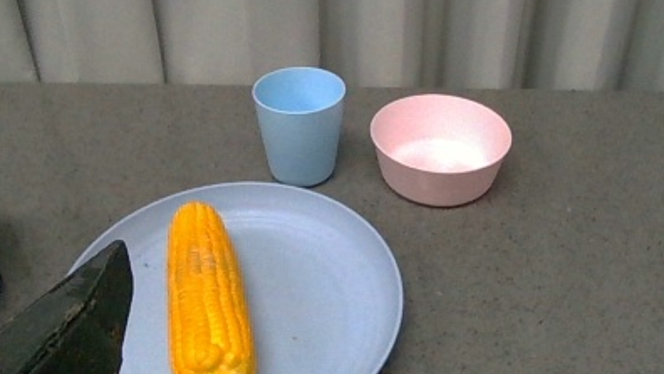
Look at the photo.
Question: Would moving the gripper 20 centimeters in its pointing direction leave it still before the plate located at (321, 285)?
Answer: Yes

Question: lateral delta fingertips to the plate located at (321, 285)
Answer: 2.0 centimeters to the left

Question: In this wrist-cam shot, should you move up or down to point straight at the plate located at (321, 285)?
Answer: Down

